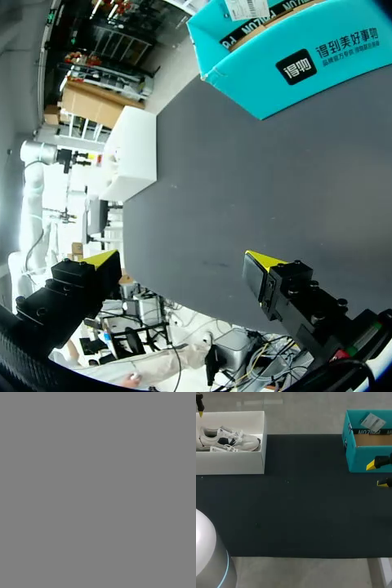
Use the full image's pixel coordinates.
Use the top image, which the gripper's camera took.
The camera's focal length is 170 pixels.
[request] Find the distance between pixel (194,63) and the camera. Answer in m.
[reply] Approximately 1.901 m
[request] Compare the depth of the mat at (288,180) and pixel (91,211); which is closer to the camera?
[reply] The mat at (288,180)
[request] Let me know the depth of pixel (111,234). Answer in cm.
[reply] Approximately 362.8 cm
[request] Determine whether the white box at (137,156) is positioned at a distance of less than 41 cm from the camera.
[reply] No
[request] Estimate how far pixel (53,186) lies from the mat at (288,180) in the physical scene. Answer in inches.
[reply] Approximately 200.6 in
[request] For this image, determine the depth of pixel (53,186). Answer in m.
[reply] Approximately 3.471 m
